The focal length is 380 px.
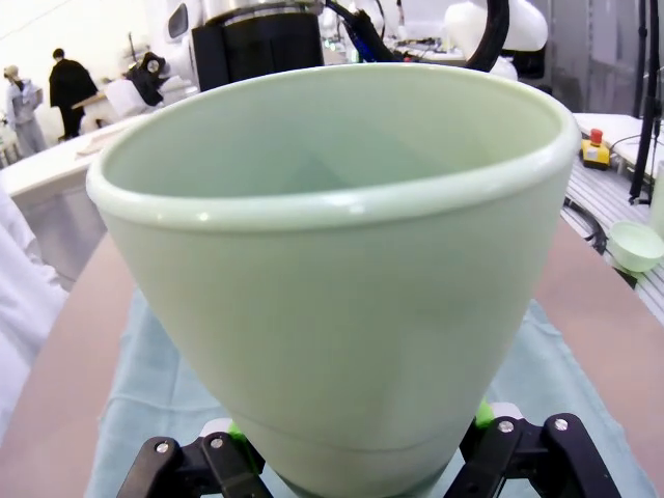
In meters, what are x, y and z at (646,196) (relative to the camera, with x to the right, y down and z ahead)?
(0.651, -0.120, 0.574)

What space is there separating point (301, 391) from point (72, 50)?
502.6 cm

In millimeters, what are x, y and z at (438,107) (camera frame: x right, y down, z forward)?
(29, -40, 95)

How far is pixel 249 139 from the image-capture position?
10.3 centimetres

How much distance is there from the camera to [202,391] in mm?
250

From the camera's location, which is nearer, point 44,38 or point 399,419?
point 399,419

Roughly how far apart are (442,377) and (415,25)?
2492 mm

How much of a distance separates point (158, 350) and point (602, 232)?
0.722 metres

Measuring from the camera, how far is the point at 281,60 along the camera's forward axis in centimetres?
21.3

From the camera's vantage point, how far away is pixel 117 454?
187 millimetres

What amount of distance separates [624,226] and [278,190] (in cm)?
66.8

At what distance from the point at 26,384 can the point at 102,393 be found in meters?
0.105

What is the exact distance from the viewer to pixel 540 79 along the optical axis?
7.902 feet

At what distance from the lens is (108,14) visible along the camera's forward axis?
304.9cm

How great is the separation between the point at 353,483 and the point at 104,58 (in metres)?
4.808

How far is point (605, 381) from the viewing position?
215 millimetres

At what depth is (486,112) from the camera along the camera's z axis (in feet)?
0.276

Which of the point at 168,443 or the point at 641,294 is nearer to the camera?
the point at 168,443

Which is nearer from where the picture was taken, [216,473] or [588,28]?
[216,473]

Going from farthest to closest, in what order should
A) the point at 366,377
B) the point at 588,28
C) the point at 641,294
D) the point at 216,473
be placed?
the point at 588,28 → the point at 641,294 → the point at 216,473 → the point at 366,377

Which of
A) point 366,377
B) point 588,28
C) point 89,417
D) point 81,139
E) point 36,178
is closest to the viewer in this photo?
point 366,377

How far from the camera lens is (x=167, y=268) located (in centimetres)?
5.1

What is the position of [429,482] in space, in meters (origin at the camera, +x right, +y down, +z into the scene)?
(0.031, 0.073, 0.102)
